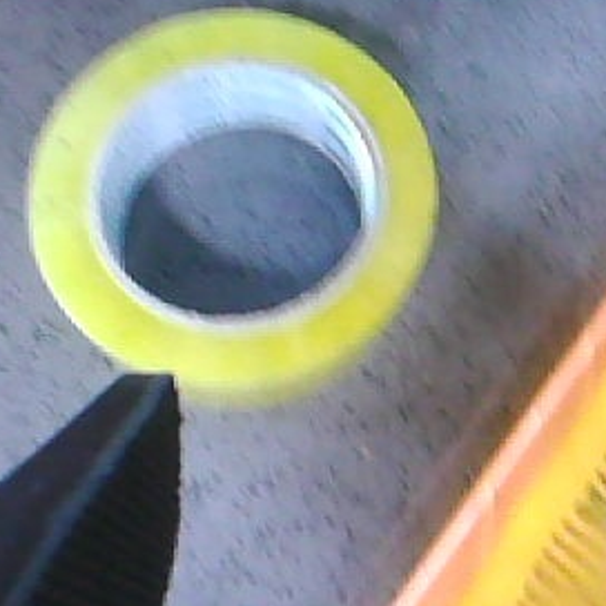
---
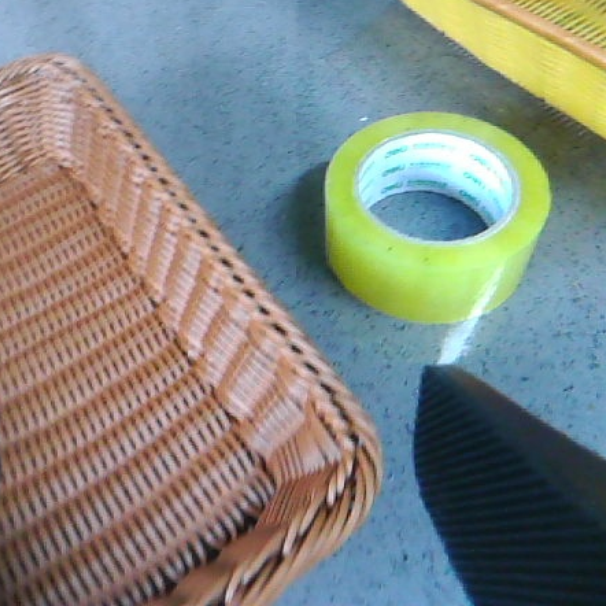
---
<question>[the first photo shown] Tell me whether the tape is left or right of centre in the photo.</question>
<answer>left</answer>
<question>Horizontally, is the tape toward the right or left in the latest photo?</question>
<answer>right</answer>
